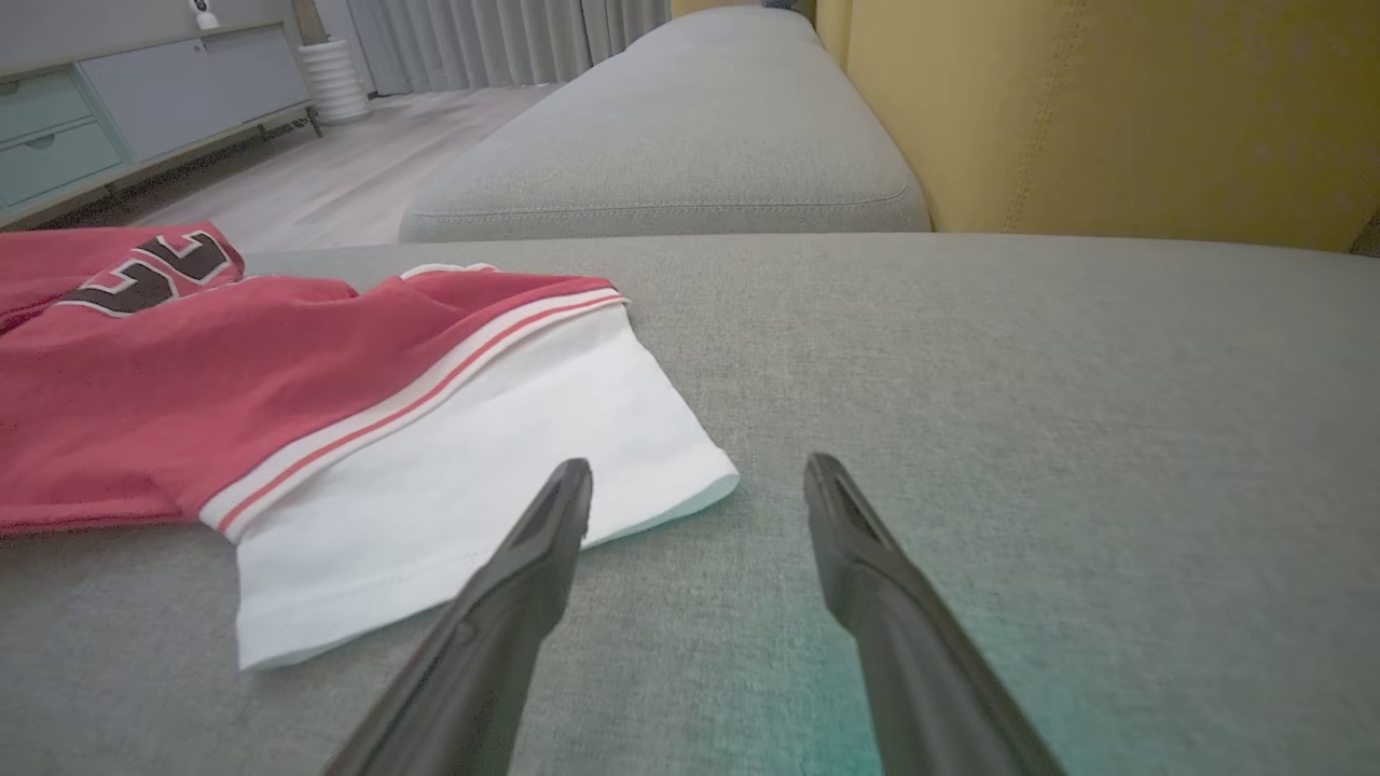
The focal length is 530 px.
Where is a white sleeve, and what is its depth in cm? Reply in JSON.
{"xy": [464, 473], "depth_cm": 16.6}
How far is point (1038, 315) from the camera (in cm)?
22.3
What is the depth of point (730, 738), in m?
0.11
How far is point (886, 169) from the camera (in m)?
0.52
